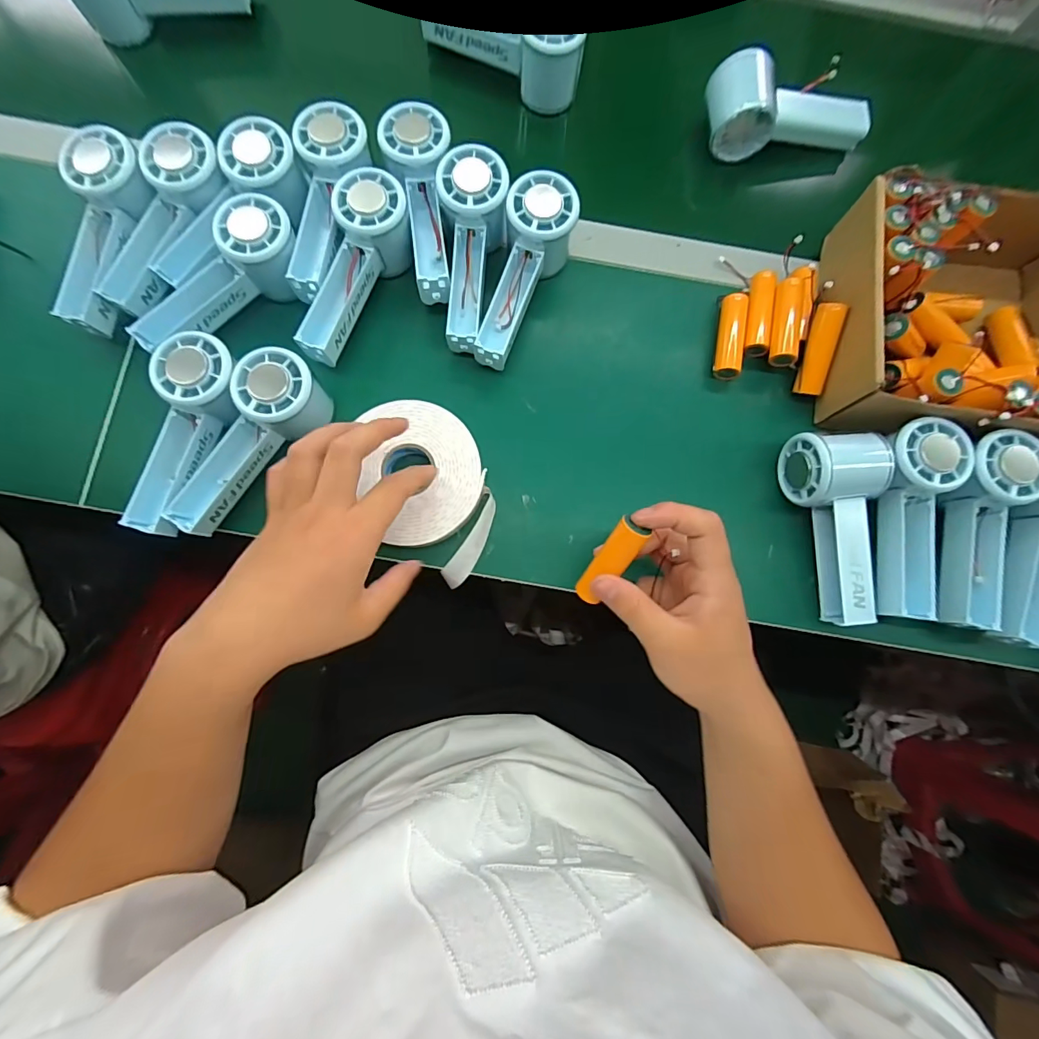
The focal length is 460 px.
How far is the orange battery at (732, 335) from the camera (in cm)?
40.2
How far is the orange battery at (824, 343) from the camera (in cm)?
38.1
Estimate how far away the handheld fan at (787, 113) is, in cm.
42.4
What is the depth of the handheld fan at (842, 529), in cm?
35.5
